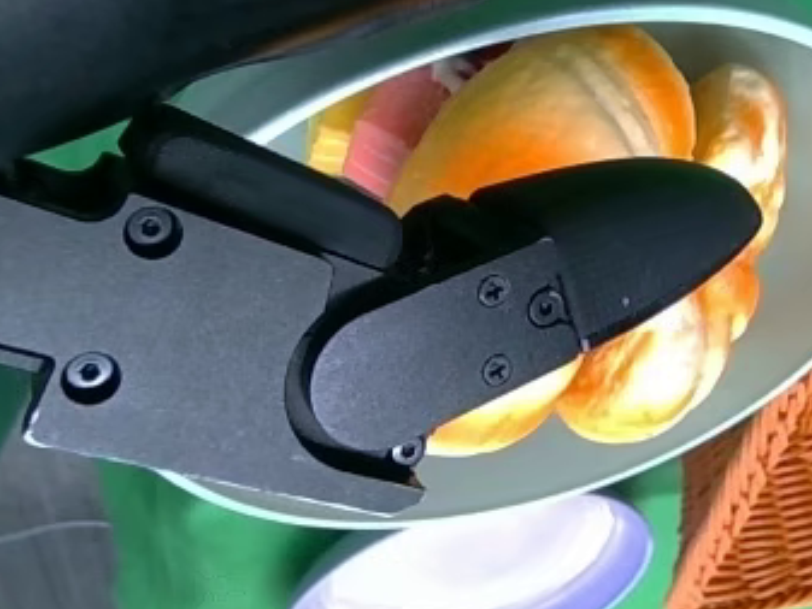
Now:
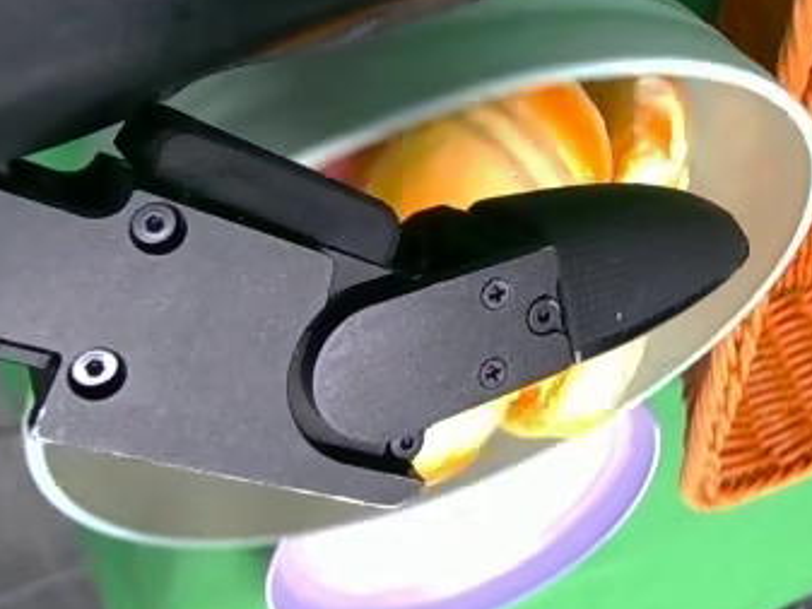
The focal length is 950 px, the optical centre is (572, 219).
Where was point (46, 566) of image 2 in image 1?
[43, 518]
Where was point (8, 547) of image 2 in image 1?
[11, 494]
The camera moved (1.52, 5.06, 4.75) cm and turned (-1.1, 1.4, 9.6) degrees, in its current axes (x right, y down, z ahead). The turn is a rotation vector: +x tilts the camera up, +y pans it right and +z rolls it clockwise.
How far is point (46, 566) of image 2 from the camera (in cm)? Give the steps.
Same point in image 1: (43, 518)
Lens distortion: too large to triangulate
Depth: about 144.4 cm
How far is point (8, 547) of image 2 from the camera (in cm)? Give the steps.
Same point in image 1: (11, 494)
Lens distortion: too large to triangulate
Depth: about 137.8 cm
